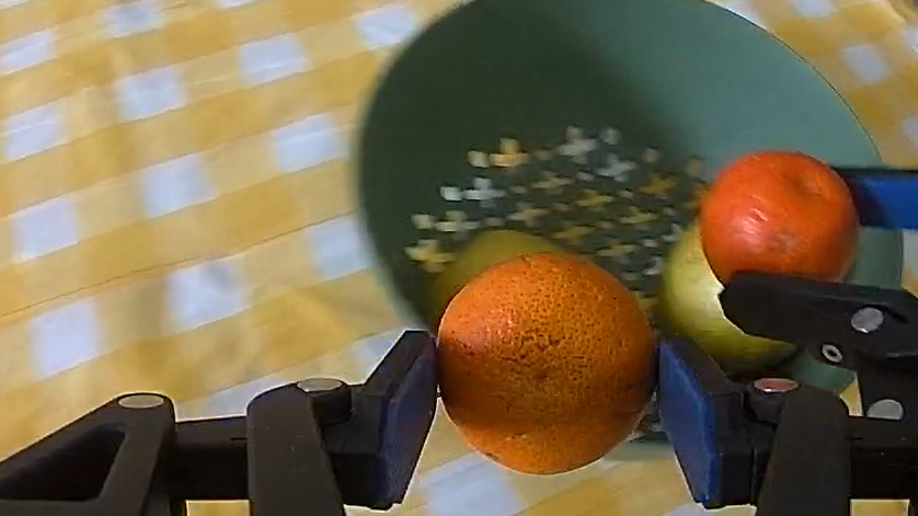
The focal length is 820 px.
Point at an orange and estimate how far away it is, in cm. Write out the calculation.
Location: (548, 347)
Edge pixels: (545, 253), (545, 472)
Apparent size = 472 - 253 = 219 px
Physical size ≈ 4.0 cm
Depth = focal length × physical size / apparent size = 820 × 4.0 / 219 = 15.0 cm
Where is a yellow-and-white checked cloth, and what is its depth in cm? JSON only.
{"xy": [24, 164], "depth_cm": 31.9}
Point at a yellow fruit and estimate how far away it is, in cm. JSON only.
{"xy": [693, 313], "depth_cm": 28.8}
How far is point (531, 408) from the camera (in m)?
0.14
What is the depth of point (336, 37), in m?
0.40
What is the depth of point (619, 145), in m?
0.38
